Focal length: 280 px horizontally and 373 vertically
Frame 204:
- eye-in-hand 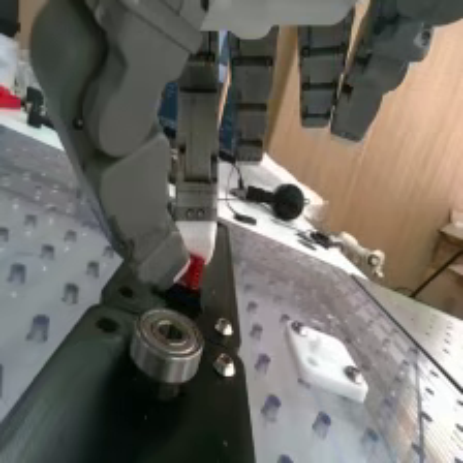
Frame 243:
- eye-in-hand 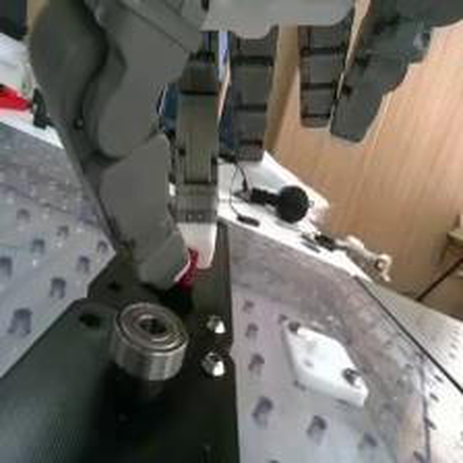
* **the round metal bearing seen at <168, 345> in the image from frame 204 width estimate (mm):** 22
